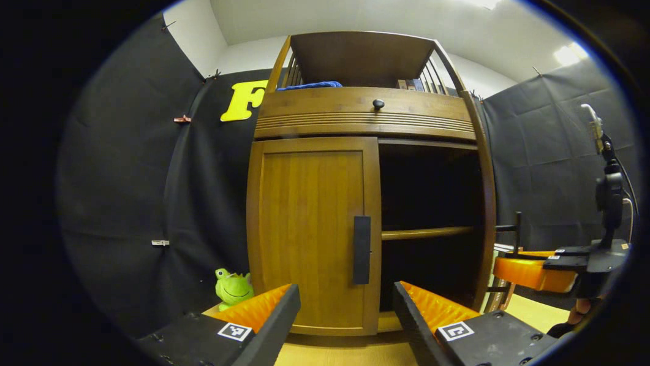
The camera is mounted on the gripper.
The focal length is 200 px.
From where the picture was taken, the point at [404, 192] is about 69.2 centimetres away.
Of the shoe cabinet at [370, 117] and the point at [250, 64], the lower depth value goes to the shoe cabinet at [370, 117].
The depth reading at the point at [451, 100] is 38.0 centimetres.
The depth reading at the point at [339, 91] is 42.4 centimetres.
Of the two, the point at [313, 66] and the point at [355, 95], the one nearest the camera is the point at [355, 95].
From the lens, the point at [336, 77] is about 83.1 centimetres away.
